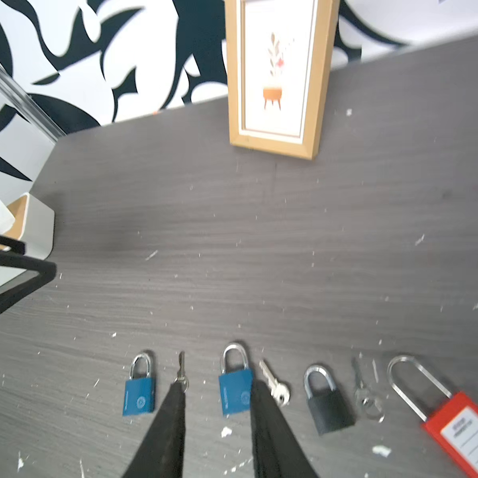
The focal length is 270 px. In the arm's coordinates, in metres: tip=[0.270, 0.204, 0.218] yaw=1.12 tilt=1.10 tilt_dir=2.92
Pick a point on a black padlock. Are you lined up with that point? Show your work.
Black padlock: at (328, 399)
Spot straight below the gripper: (304, 415)
Error right in the image: about 0.025 m
Error up in the image: about 0.010 m
Image right, in the arm's axes = (cos(yaw), sin(yaw)) = (cos(1.12), sin(1.12)) = (0.436, 0.900)
Image up, in the arm's axes = (-sin(yaw), cos(yaw)) = (-0.900, 0.436)
Move = error right * image right + error up * image up = 0.025 * (0.436, 0.900) + 0.010 * (-0.900, 0.436) = (0.002, 0.027) m
Target = tip + move = (0.270, 0.204) + (0.002, 0.027) = (0.272, 0.231) m
Distance to move = sqrt(0.002^2 + 0.027^2) = 0.027 m
Lined up (within 0.02 m)? 0.027 >= 0.02, so no
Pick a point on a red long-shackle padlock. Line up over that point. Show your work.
Red long-shackle padlock: at (466, 434)
Spot straight below the gripper: (304, 415)
Error right in the image: about 0.116 m
Error up in the image: about -0.014 m
Image right, in the arm's axes = (cos(yaw), sin(yaw)) = (cos(1.12), sin(1.12)) = (0.436, 0.900)
Image up, in the arm's axes = (-sin(yaw), cos(yaw)) = (-0.900, 0.436)
Move = error right * image right + error up * image up = 0.116 * (0.436, 0.900) + (-0.014) * (-0.900, 0.436) = (0.063, 0.098) m
Target = tip + move = (0.270, 0.204) + (0.063, 0.098) = (0.333, 0.302) m
Distance to move = sqrt(0.063^2 + 0.098^2) = 0.117 m
Lined up before the move (within 0.02 m)? 0.117 >= 0.02, so no
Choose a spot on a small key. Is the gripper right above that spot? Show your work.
Small key: at (181, 371)
Spot straight below the gripper: (304, 415)
Error right in the image: about -0.132 m
Error up in the image: about 0.045 m
Image right, in the arm's axes = (cos(yaw), sin(yaw)) = (cos(1.12), sin(1.12)) = (0.436, 0.900)
Image up, in the arm's axes = (-sin(yaw), cos(yaw)) = (-0.900, 0.436)
Move = error right * image right + error up * image up = -0.132 * (0.436, 0.900) + 0.045 * (-0.900, 0.436) = (-0.098, -0.099) m
Target = tip + move = (0.270, 0.204) + (-0.098, -0.099) = (0.172, 0.105) m
Distance to move = sqrt((-0.098)^2 + (-0.099)^2) = 0.139 m
Lined up (within 0.02 m)? 0.139 >= 0.02, so no
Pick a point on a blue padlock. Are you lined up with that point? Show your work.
Blue padlock: at (139, 388)
Spot straight below the gripper: (304, 415)
Error right in the image: about -0.177 m
Error up in the image: about 0.029 m
Image right, in the arm's axes = (cos(yaw), sin(yaw)) = (cos(1.12), sin(1.12)) = (0.436, 0.900)
Image up, in the arm's axes = (-sin(yaw), cos(yaw)) = (-0.900, 0.436)
Move = error right * image right + error up * image up = -0.177 * (0.436, 0.900) + 0.029 * (-0.900, 0.436) = (-0.103, -0.147) m
Target = tip + move = (0.270, 0.204) + (-0.103, -0.147) = (0.167, 0.057) m
Distance to move = sqrt((-0.103)^2 + (-0.147)^2) = 0.179 m
Lined up (within 0.02 m)? 0.179 >= 0.02, so no
